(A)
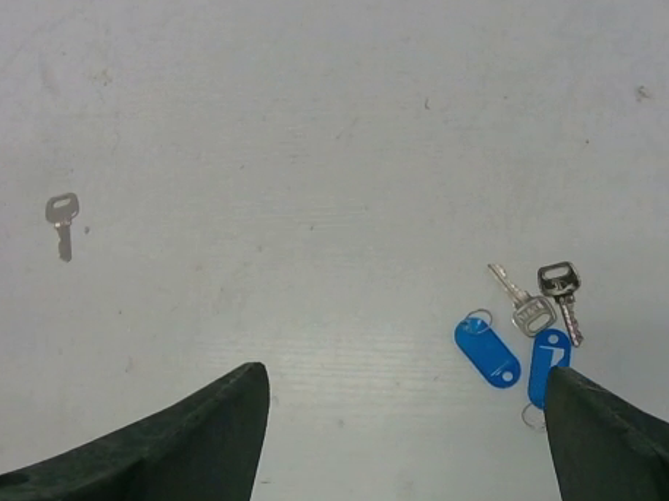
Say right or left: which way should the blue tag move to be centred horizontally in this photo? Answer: Left.
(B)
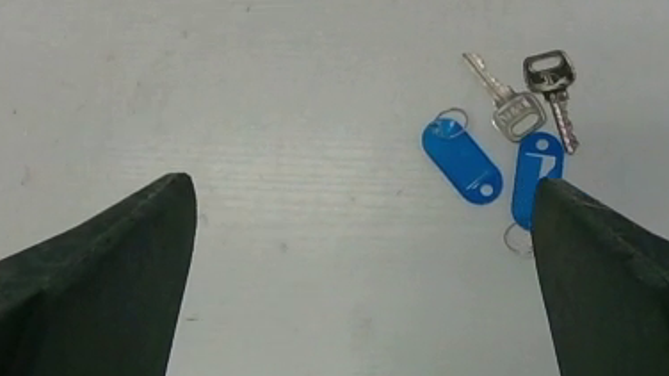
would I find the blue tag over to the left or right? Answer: Right.
